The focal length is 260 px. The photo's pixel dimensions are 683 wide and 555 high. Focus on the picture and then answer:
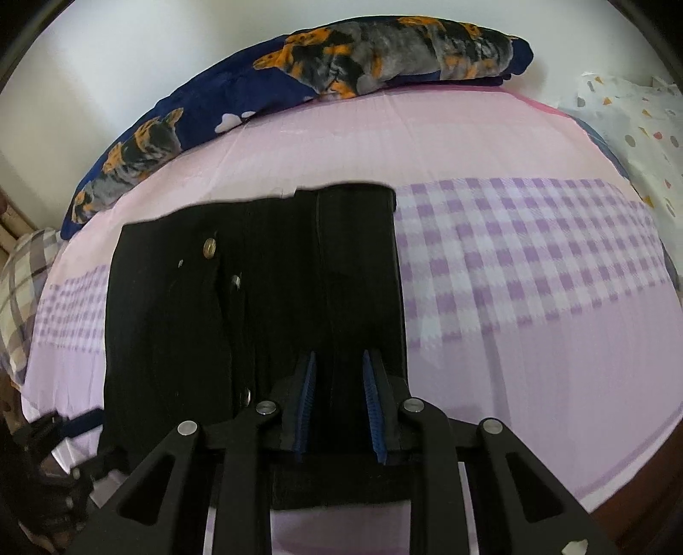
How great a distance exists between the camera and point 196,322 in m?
0.138

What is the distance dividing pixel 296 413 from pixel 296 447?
1.4 centimetres

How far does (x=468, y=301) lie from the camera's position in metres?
0.153

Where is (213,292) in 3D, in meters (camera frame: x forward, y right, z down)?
(0.142, -0.073, 0.001)

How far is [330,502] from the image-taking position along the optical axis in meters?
0.098

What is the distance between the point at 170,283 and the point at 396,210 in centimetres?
17.7

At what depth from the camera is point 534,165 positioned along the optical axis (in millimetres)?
202

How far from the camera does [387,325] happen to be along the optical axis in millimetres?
123

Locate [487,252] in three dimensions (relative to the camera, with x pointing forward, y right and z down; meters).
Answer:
(0.166, 0.105, -0.027)

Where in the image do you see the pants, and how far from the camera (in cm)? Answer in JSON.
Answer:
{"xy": [255, 320], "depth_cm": 13.3}

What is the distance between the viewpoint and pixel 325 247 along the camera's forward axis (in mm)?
135

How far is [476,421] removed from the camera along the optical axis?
0.119 metres

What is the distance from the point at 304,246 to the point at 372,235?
0.036m

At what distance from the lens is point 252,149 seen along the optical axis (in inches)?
12.03

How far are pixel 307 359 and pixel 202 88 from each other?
1.420 ft

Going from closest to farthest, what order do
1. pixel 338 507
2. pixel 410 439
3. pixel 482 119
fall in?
pixel 410 439, pixel 338 507, pixel 482 119

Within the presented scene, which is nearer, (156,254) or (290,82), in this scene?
(156,254)

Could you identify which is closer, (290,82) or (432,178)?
(432,178)
